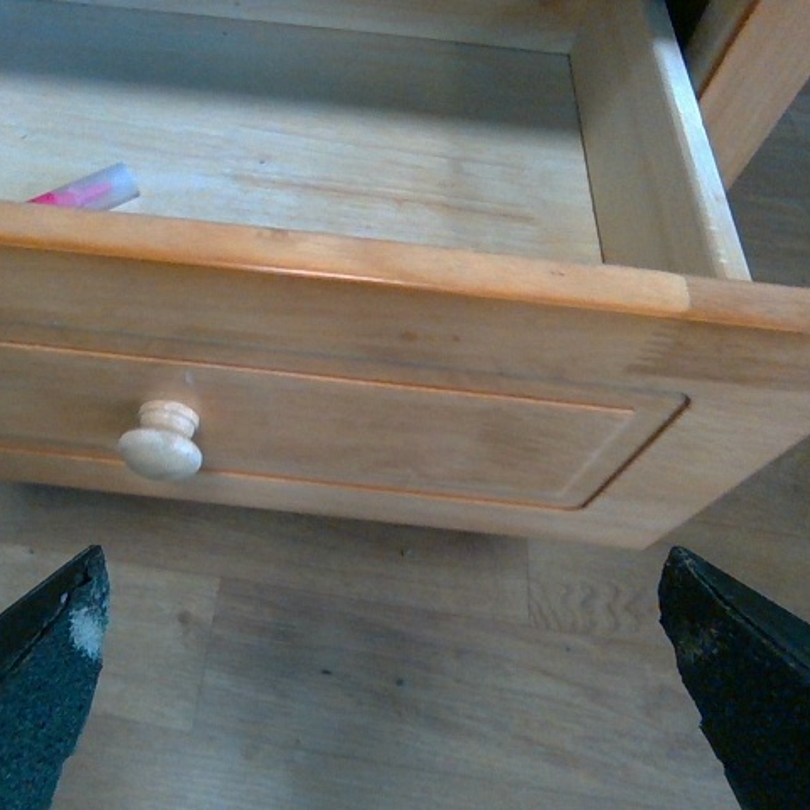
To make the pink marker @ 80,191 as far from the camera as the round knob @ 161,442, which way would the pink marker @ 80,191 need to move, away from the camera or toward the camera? Toward the camera
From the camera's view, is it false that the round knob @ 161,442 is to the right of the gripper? Yes
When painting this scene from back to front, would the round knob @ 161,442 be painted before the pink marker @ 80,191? No
